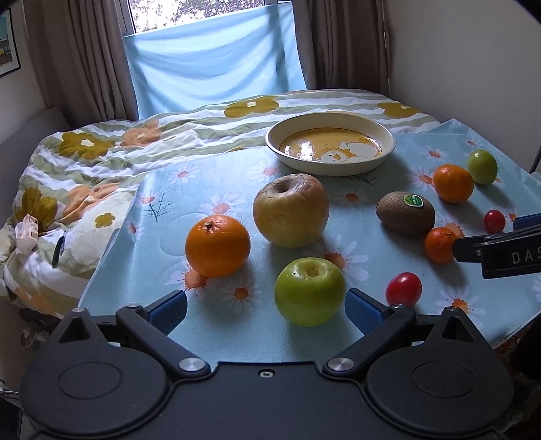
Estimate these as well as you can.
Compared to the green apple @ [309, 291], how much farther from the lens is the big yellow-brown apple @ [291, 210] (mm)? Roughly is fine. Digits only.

46

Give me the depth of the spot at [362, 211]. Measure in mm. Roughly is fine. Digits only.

273

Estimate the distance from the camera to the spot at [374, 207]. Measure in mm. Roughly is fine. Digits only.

274

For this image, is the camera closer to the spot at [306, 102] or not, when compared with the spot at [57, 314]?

No

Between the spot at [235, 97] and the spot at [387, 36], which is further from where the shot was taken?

spot at [235, 97]

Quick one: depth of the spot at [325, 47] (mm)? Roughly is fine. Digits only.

1189

